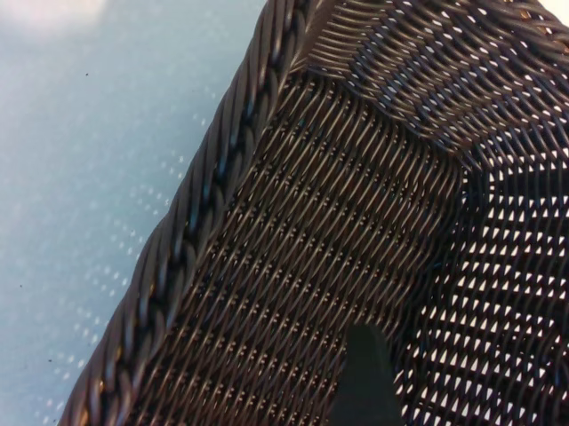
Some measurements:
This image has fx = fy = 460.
**Question:** What is the distance between the camera and the surface at (68, 17) (cm)? Roughly is fine. Just the number.
**Answer:** 15

